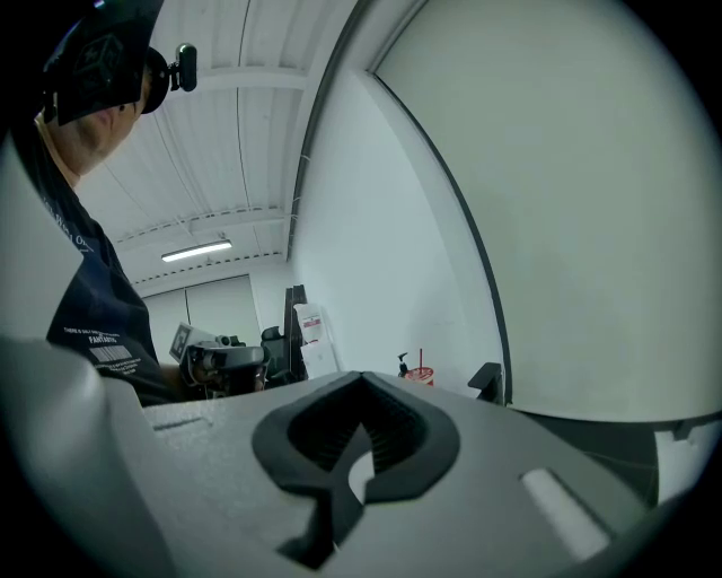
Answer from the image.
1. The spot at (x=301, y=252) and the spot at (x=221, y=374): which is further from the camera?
The spot at (x=301, y=252).
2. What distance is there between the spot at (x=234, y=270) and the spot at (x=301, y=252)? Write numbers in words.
Two hundred thirty-five centimetres.
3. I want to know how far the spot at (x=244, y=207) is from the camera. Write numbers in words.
One hundred ninety-eight centimetres.
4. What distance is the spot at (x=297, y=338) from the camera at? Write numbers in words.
Two hundred sixty-three centimetres.
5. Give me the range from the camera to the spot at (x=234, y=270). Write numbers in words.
Three hundred forty-seven centimetres.
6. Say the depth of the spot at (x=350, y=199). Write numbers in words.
Ninety-one centimetres.
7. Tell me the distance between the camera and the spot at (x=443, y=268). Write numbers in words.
Forty-eight centimetres.
